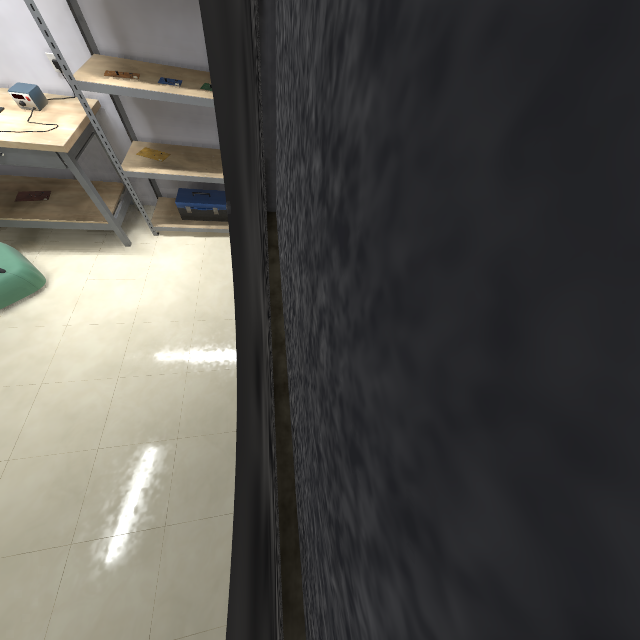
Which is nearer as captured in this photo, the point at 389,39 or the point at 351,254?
the point at 389,39

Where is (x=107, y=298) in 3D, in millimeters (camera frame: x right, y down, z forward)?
(-1579, -160, 1764)

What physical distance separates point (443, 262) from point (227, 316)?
1.880 meters

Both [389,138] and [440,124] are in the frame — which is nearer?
[440,124]

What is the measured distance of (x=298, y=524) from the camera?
1.252 meters

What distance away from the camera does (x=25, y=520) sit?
3.732 feet

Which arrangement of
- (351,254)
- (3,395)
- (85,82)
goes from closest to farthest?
(351,254) < (85,82) < (3,395)

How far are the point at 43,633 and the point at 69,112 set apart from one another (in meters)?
2.697

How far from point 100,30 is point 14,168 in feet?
4.486

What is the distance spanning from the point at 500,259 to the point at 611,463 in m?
0.076

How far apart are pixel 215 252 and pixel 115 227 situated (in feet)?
2.380

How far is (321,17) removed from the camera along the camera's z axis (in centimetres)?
37.8

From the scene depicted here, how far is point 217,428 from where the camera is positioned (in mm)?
1453

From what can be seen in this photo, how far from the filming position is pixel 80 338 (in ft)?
5.226

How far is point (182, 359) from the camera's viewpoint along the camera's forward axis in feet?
5.338

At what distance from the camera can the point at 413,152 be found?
0.158 meters

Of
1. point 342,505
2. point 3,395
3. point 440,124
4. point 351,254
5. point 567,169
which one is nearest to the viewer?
point 567,169

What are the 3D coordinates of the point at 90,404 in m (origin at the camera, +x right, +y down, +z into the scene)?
(-1.366, 0.503, 1.414)

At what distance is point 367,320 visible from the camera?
9.66 inches

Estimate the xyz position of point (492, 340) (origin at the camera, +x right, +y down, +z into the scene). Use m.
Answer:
(0.078, 0.009, 0.107)

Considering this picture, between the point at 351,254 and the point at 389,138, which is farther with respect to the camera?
the point at 351,254

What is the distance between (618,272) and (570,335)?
0.072 feet

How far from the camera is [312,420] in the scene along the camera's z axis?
63.6 cm
